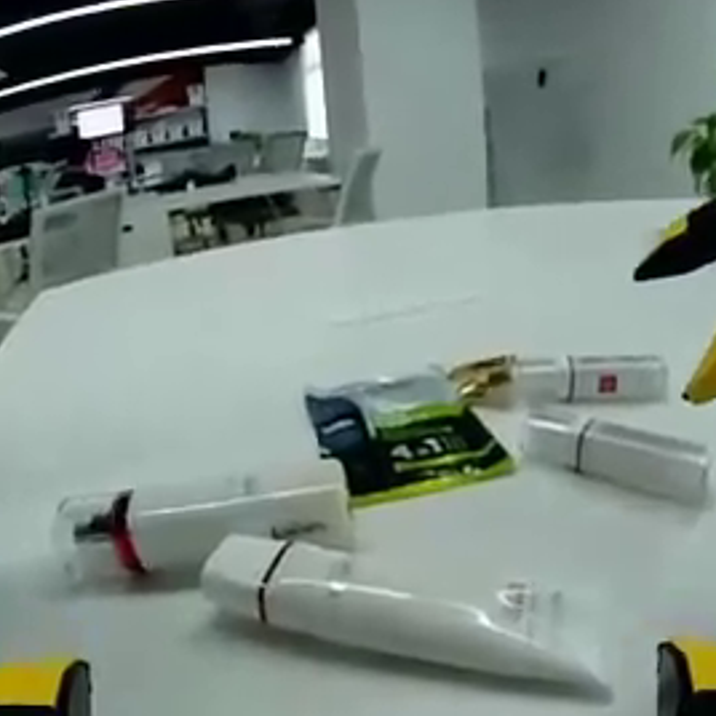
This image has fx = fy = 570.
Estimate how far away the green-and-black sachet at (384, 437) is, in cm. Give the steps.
Actual span ≈ 11.4 cm
Endpoints: (322, 451), (479, 417)
Apparent span = sqrt((479 - 322)^2 + (451 - 417)^2) = 161 px
Distance from the camera = focal length * actual span / apparent span = 570 * 11.4 / 161 = 40.4 cm
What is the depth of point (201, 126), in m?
5.557
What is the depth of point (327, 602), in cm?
23.4
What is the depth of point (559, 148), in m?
3.339
